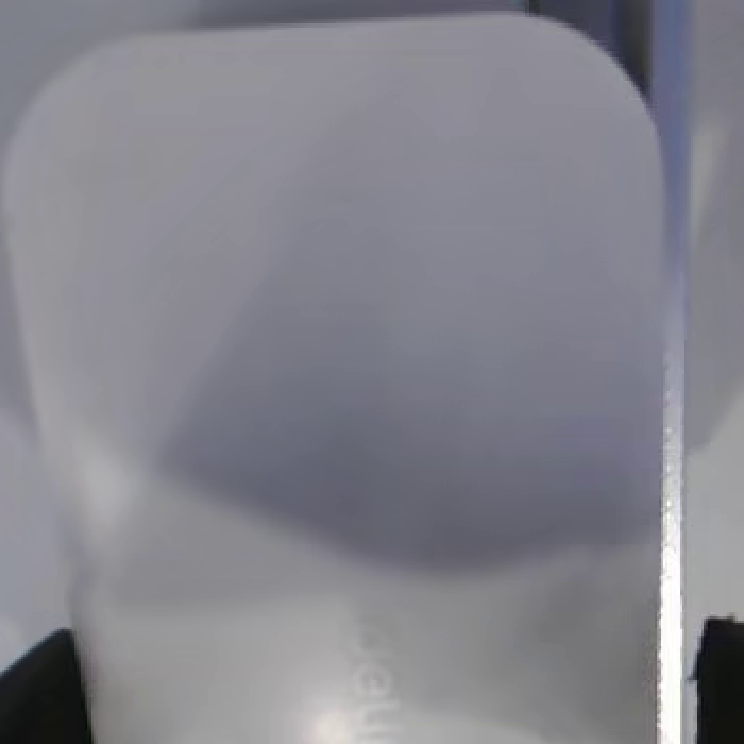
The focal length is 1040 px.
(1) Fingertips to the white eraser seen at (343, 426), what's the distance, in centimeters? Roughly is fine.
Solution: 4
